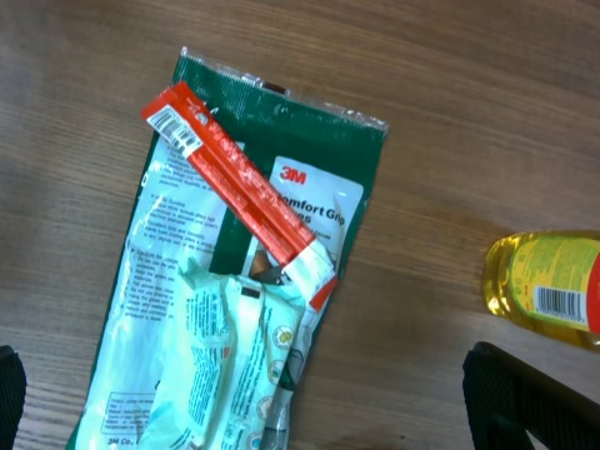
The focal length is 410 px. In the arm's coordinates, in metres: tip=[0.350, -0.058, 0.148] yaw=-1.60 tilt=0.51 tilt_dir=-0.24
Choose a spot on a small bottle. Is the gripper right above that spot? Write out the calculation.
Small bottle: at (568, 279)
Spot straight below the gripper: (225, 298)
Gap right in the image ≈ 0.183 m
Gap up in the image ≈ 0.011 m
Image right, in the arm's axes = (cos(yaw), sin(yaw)) = (cos(-1.60), sin(-1.60)) = (-0.029, -1.000)
Image up, in the arm's axes = (-sin(yaw), cos(yaw)) = (1.000, -0.029)
Move = gap right × image right + gap up × image up = 0.183 × (-0.029, -1.000) + 0.011 × (1.000, -0.029) = (0.006, -0.183) m
New position = tip + move = (0.350, -0.058) + (0.006, -0.183) = (0.356, -0.241) m
Distance to move = √(0.006² + (-0.183)²) = 0.183 m
Lined up (within 0.02 m)? 0.183 ≥ 0.02, so no
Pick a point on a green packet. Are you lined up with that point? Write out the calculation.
Green packet: at (311, 143)
Spot straight below the gripper: (225, 298)
Gap right in the image ≈ 0.054 m
Gap up in the image ≈ 0.093 m
Image right, in the arm's axes = (cos(yaw), sin(yaw)) = (cos(-1.60), sin(-1.60)) = (-0.029, -1.000)
Image up, in the arm's axes = (-sin(yaw), cos(yaw)) = (1.000, -0.029)
Move = gap right × image right + gap up × image up = 0.054 × (-0.029, -1.000) + 0.093 × (1.000, -0.029) = (0.091, -0.057) m
New position = tip + move = (0.350, -0.058) + (0.091, -0.057) = (0.441, -0.115) m
Distance to move = √(0.091² + (-0.057)²) = 0.107 m
Lined up (within 0.02 m)? 0.107 ≥ 0.02, so no
